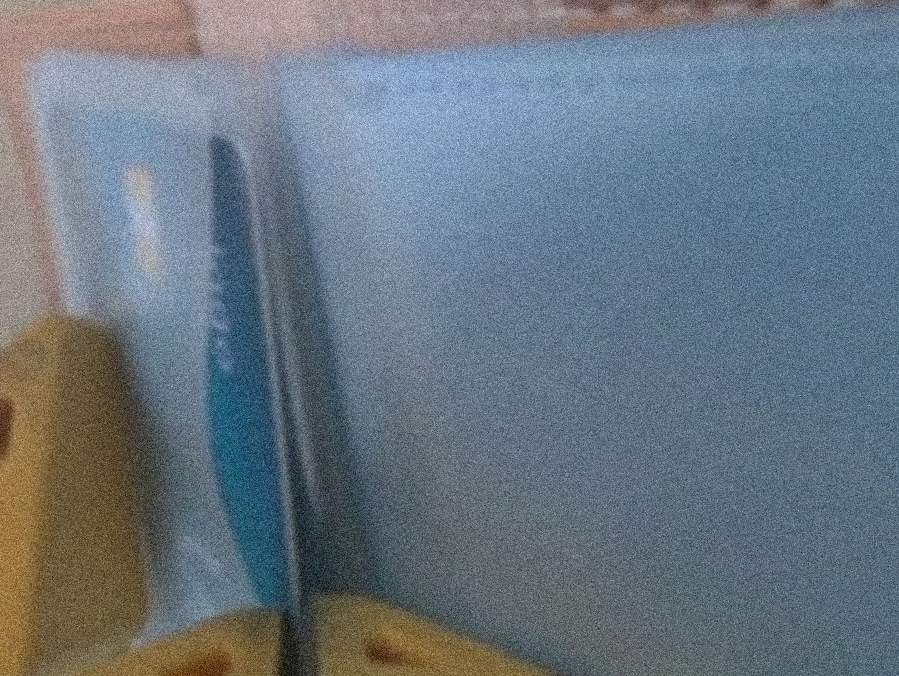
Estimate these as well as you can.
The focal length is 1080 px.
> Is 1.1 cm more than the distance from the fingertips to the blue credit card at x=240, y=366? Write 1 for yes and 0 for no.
0
